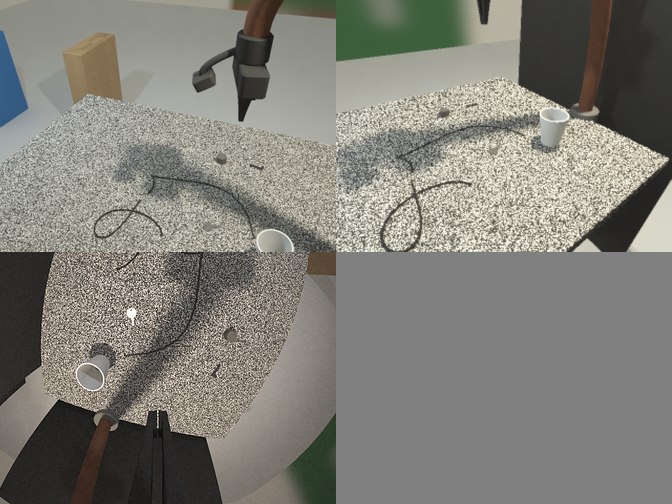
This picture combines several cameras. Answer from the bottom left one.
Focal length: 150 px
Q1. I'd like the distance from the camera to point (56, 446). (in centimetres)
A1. The camera is 38.8 cm from point (56, 446).

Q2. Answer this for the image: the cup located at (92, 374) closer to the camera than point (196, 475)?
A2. Yes

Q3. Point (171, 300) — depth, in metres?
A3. Around 0.324 m.

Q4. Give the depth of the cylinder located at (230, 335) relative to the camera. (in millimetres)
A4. Approximately 349 mm.

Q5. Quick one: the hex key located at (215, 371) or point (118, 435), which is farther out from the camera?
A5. It's point (118, 435).

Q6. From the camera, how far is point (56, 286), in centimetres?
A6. Close to 26.8 cm.

